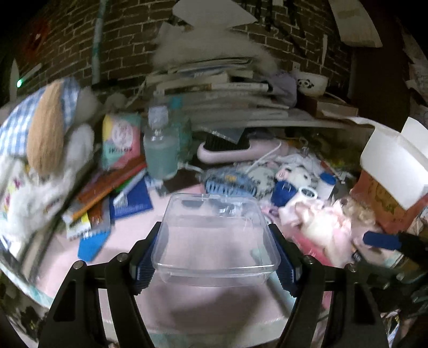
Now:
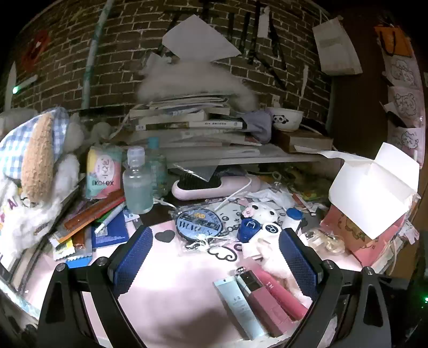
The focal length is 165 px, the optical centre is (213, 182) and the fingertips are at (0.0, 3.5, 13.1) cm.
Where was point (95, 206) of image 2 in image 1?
[113, 175]
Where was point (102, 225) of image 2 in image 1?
[121, 195]
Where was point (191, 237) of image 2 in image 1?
[223, 201]
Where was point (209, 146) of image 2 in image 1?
[235, 107]
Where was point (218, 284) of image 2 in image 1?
[257, 253]
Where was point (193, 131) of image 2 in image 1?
[217, 93]
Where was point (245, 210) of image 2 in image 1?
[278, 173]
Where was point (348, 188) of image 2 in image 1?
[382, 154]
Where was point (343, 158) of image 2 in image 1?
[373, 125]
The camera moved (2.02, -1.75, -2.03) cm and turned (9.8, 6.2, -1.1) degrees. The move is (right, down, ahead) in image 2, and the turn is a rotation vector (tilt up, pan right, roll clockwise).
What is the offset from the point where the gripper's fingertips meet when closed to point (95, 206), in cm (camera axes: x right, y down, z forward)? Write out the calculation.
In image 1: (113, 175)
Lens distortion: too large to triangulate
Depth ≈ 21.7 cm
Right of the camera ≈ -19.2 cm
Down from the camera ≈ 3.9 cm
From the fingertips = (right, down, depth) − fingertips = (-19.2, 3.9, 21.7) − (0.0, 3.5, 13.1) = (-19.2, 0.4, 8.6) cm
Between the fingers? no
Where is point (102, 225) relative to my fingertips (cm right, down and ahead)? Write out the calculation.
In image 1: (121, 195)
Lens distortion: too large to triangulate
Depth ≈ 20.1 cm
Right of the camera ≈ -16.8 cm
Down from the camera ≈ 6.5 cm
From the fingertips = (right, down, depth) − fingertips = (-16.8, 6.5, 20.1) − (0.0, 3.5, 13.1) = (-16.8, 3.0, 7.0) cm
Between the fingers? no
